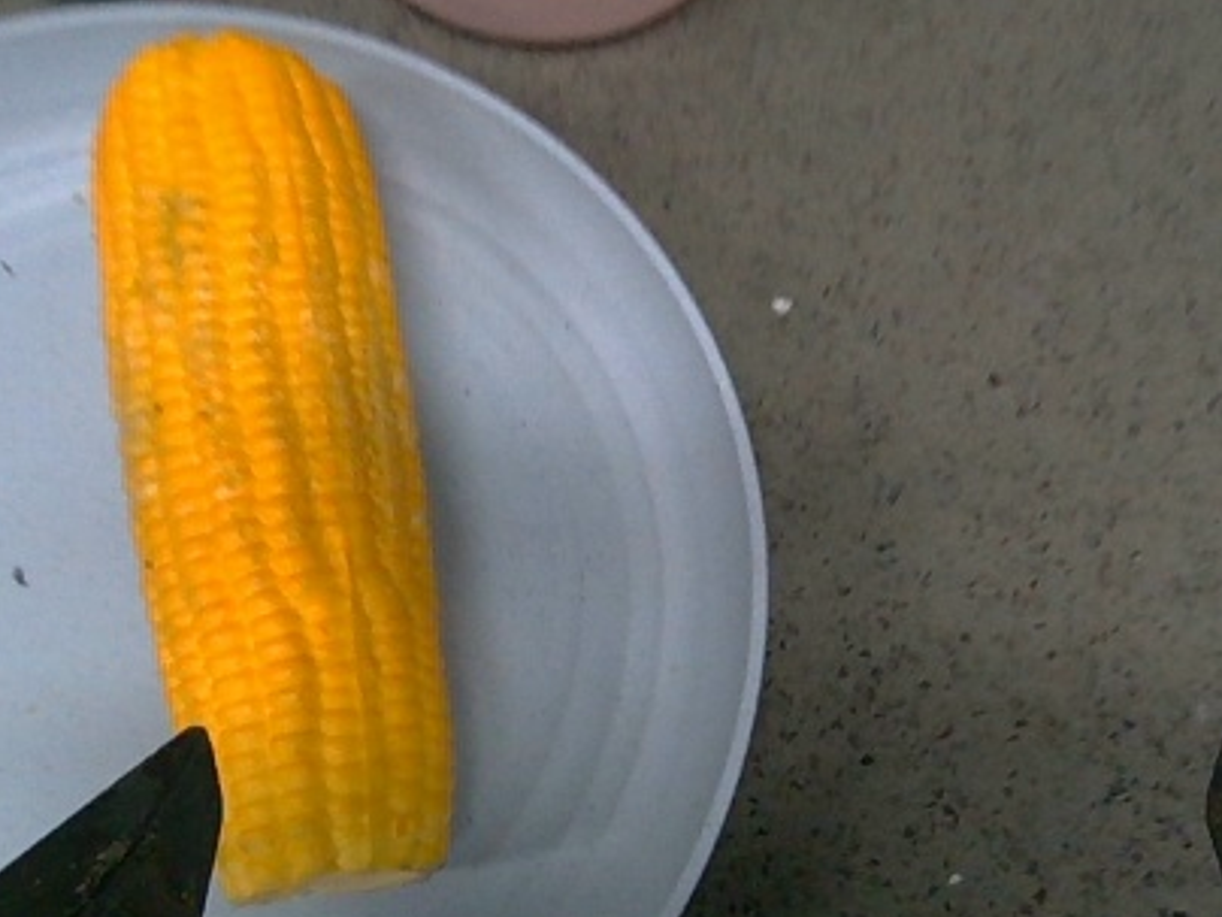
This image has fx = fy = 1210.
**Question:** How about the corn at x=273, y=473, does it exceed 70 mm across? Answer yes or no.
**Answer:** no

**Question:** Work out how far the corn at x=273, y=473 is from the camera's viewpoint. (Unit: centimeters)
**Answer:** 18.7

